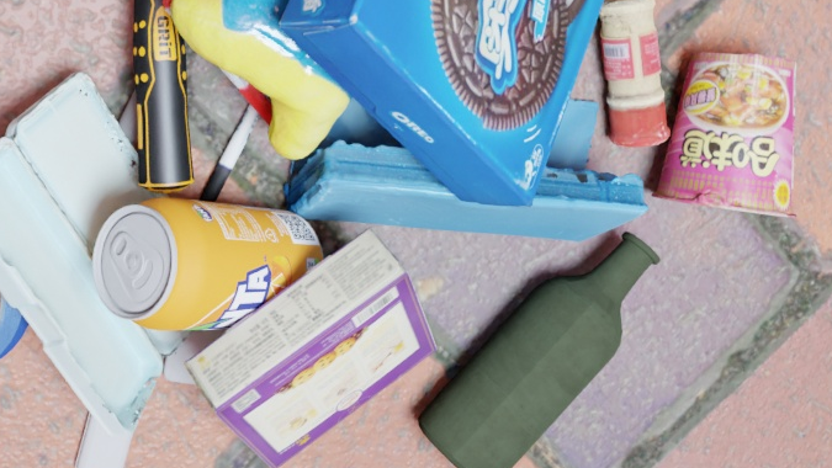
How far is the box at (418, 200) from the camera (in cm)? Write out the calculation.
Edge pixels: (285, 184), (643, 182)
Actual size ≈ 24.6 cm
Size in pixels = √((643 - 285)² + (184 - 182)²) = 358 px
Focal length ≈ 1130 px
Depth = focal length × actual size / size in pixels = 1130 × 24.6 / 358 = 77.6 cm
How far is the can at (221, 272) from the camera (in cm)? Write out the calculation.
Edge pixels: (96, 237), (322, 258)
Actual size ≈ 14.2 cm
Size in pixels = √((322 - 96)² + (258 - 237)²) = 227 px
Depth = focal length × actual size / size in pixels = 1130 × 14.2 / 227 = 70.7 cm
